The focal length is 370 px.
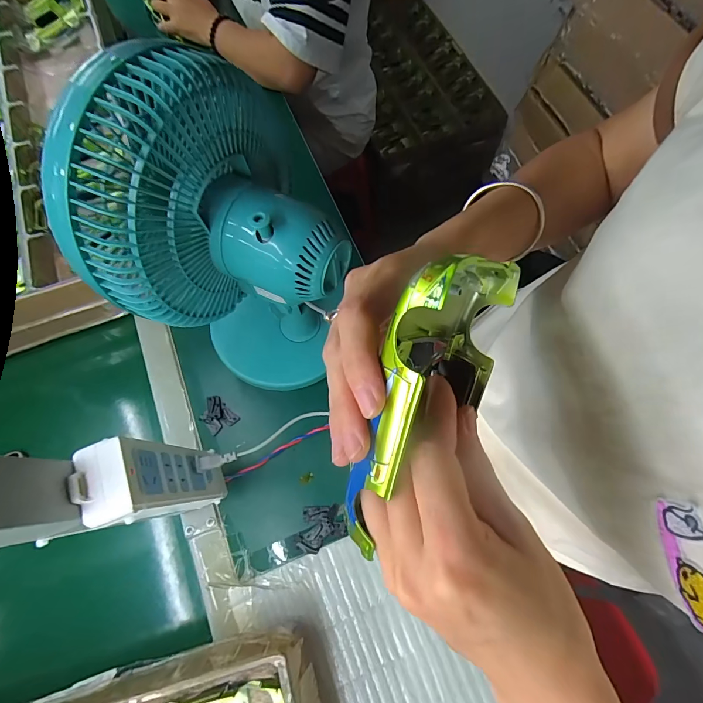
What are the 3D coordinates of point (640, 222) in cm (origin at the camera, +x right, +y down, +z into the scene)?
(13.7, -6.1, 17.5)

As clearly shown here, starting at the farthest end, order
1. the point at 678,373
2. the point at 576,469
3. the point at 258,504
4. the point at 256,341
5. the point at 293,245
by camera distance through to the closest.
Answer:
the point at 256,341 > the point at 258,504 > the point at 293,245 > the point at 576,469 > the point at 678,373

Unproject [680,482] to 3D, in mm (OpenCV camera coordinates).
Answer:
(144, 58, 159)

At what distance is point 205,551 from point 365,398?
0.42m

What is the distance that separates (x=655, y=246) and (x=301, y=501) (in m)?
0.42

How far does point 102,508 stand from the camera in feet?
0.78

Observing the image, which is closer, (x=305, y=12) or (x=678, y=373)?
(x=678, y=373)

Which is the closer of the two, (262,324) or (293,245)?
(293,245)

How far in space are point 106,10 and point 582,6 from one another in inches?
28.31

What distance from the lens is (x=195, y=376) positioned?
1.650 ft

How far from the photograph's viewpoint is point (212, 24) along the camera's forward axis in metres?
0.69

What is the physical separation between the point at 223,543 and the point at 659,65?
0.70m

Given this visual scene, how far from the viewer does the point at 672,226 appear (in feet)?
0.53

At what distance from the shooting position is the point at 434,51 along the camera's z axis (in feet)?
4.59

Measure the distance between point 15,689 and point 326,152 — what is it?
1093mm

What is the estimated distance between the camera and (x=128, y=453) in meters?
0.26

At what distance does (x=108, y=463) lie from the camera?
0.815 ft

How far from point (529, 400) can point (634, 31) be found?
0.42 metres

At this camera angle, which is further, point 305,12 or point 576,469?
point 305,12

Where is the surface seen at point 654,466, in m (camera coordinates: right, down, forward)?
(0.142, 0.054, 0.170)

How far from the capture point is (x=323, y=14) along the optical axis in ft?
1.96

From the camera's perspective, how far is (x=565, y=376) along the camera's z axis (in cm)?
22.6

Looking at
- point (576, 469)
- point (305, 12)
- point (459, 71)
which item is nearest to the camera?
point (576, 469)
